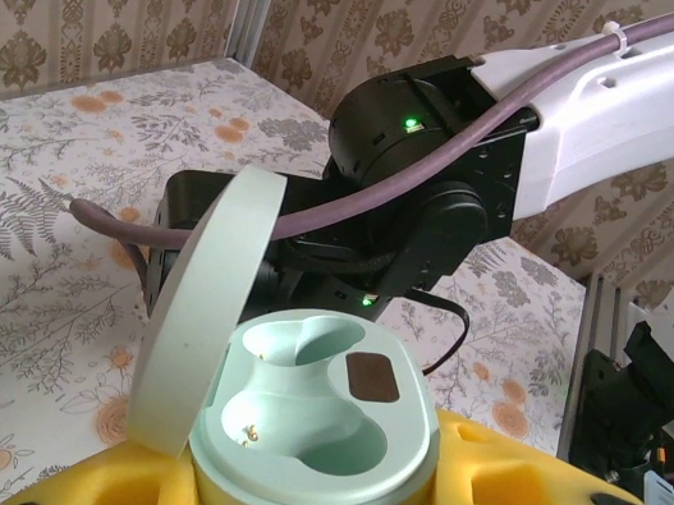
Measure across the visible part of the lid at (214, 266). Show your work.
Physical size ≈ 4.4 cm
Opposite edges: (144, 444), (253, 168)
Apparent size = √((253 − 144)² + (444 − 168)²) = 297 px
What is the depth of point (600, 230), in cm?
75.3
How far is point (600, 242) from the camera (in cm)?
75.9
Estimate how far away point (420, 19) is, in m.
0.764
